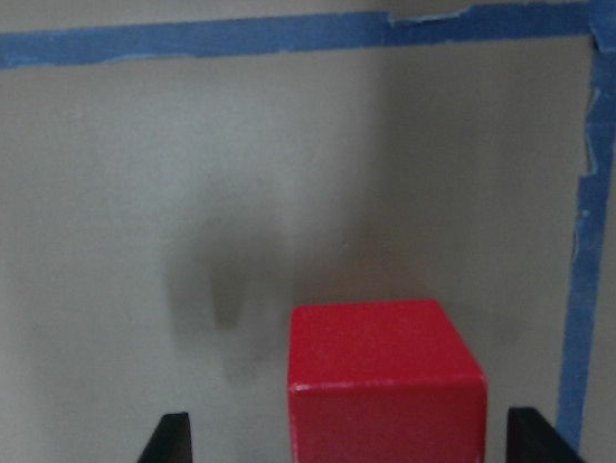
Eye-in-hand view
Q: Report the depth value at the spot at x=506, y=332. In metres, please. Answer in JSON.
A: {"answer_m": 0.187}
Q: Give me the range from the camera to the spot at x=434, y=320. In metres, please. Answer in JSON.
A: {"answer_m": 0.161}
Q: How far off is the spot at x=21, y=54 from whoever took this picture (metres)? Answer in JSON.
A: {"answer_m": 0.158}
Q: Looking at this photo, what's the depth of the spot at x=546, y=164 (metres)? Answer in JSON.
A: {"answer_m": 0.168}
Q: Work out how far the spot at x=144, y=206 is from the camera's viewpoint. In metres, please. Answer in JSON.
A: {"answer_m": 0.174}
